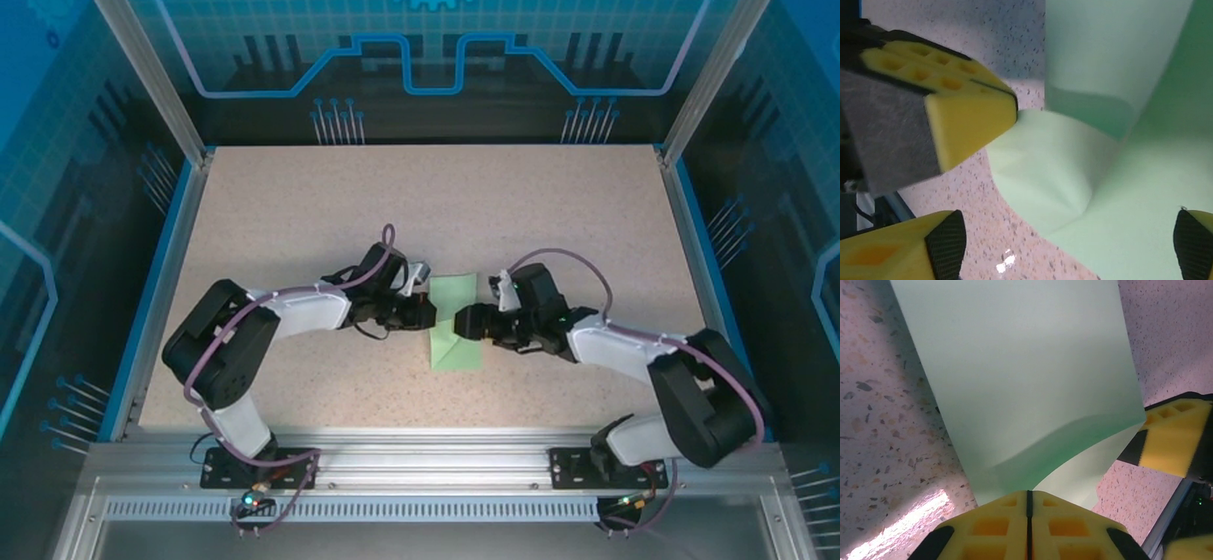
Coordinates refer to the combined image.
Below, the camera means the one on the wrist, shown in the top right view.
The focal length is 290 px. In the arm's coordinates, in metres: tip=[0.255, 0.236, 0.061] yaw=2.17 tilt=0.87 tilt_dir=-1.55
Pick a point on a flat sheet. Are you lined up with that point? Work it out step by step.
Flat sheet: pixel (1175, 159)
Going straight down, the gripper lands at: (1153, 191)
Offset right in the picture ≈ 0.011 m
Offset up in the picture ≈ 0.016 m
Picture right, in the arm's axes = (cos(yaw), sin(yaw)) = (cos(2.17), sin(2.17)) = (-0.564, 0.826)
Picture up, in the arm's axes = (-sin(yaw), cos(yaw)) = (-0.826, -0.564)
Move = offset right × picture right + offset up × picture up = 0.011 × (-0.564, 0.826) + 0.016 × (-0.826, -0.564) = (-0.019, 0.000) m
New position = tip + move = (0.255, 0.236) + (-0.019, 0.000) = (0.236, 0.236) m
Distance to move = √((-0.019)² + 0.000²) = 0.019 m
Lined up (within 0.02 m)? 0.019 < 0.02, so yes
